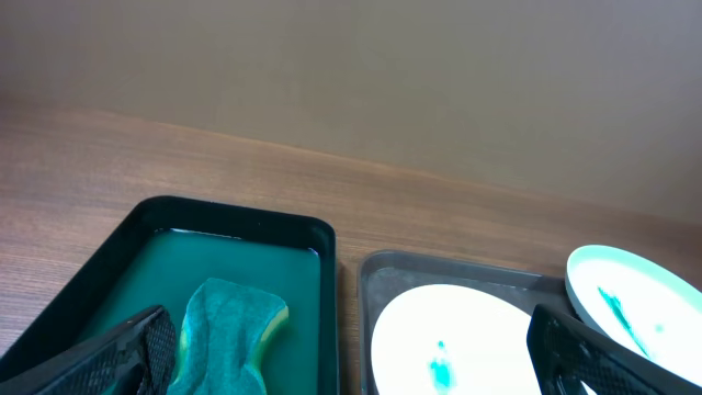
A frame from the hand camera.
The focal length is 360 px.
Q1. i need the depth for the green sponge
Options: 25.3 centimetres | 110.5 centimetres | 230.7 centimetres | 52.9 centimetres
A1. 25.3 centimetres

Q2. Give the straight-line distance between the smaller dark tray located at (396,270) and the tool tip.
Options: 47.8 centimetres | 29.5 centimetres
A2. 29.5 centimetres

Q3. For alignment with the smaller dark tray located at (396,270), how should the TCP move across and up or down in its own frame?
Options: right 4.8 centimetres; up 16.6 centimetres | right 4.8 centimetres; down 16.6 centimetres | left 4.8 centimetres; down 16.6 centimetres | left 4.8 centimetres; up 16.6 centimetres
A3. right 4.8 centimetres; down 16.6 centimetres

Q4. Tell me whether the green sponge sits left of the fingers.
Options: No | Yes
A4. Yes

